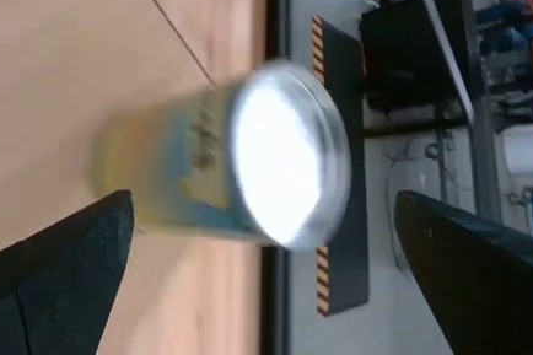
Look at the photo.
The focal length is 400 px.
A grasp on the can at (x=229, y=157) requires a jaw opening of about 5.7 cm.
